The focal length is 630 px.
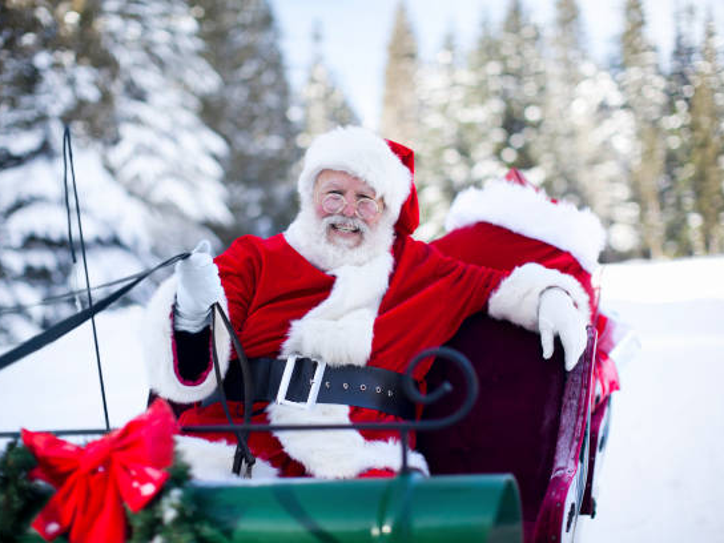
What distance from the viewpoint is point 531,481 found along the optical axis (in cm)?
227

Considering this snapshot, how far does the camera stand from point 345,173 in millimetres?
2743

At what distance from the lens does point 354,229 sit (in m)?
2.67

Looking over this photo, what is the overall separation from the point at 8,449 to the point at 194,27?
11565 mm

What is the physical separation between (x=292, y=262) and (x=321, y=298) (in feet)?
0.68

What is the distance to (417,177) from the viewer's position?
1878 centimetres

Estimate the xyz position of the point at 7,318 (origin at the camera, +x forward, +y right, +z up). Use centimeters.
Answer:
(864, -493, -66)

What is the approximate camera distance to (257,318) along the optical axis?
2449 millimetres

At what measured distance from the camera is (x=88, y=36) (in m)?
10.3

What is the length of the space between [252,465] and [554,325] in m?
1.16

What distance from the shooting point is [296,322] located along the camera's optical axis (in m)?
2.40

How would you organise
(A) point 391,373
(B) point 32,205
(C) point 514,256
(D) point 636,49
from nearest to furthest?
(A) point 391,373, (C) point 514,256, (B) point 32,205, (D) point 636,49

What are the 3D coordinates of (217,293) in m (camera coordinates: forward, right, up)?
(2.04, -0.47, -0.07)

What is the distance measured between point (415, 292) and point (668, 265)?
25.8 feet

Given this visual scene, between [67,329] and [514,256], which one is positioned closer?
[67,329]

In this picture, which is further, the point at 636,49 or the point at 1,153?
the point at 636,49

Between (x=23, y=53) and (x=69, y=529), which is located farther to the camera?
(x=23, y=53)

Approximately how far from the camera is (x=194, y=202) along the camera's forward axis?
11108 millimetres

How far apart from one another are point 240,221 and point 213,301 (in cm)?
1568

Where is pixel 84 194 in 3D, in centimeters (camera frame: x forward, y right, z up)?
(939, -417, 115)

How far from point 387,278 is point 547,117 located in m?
15.7

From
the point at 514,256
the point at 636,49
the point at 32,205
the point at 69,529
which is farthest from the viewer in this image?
the point at 636,49

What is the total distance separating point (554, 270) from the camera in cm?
259
